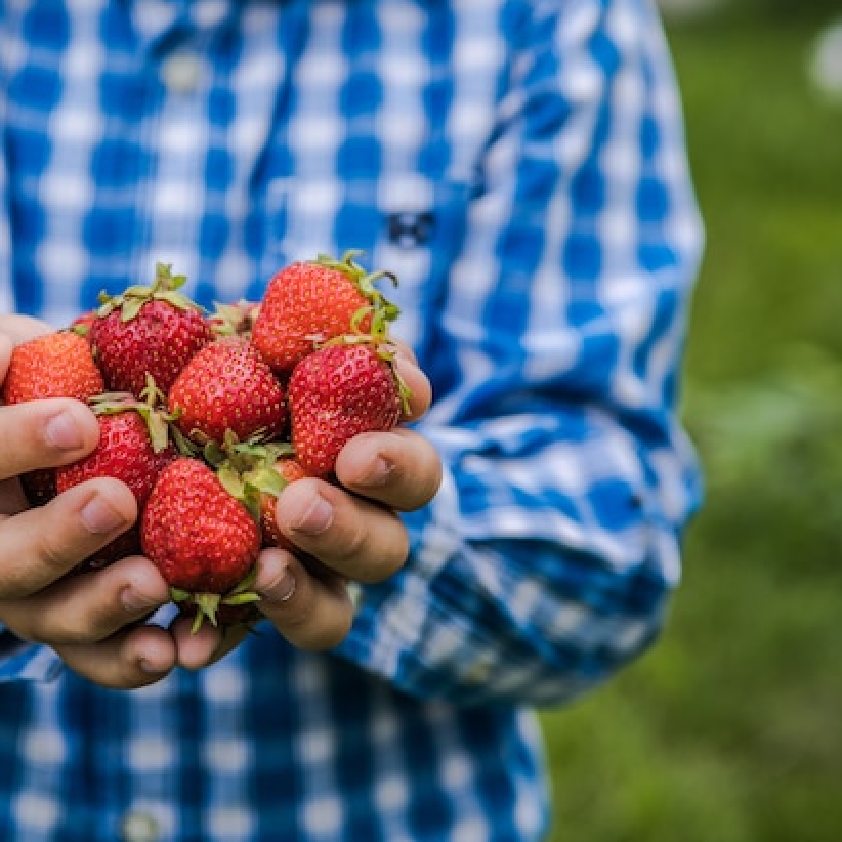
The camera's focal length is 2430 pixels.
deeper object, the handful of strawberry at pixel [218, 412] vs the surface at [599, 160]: The surface at [599, 160].
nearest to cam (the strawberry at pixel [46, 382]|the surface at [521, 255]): The strawberry at pixel [46, 382].
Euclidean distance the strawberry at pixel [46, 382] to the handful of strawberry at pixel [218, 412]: 4.3 cm.
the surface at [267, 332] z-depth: 62.0 cm.
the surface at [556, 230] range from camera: 70.4 cm.
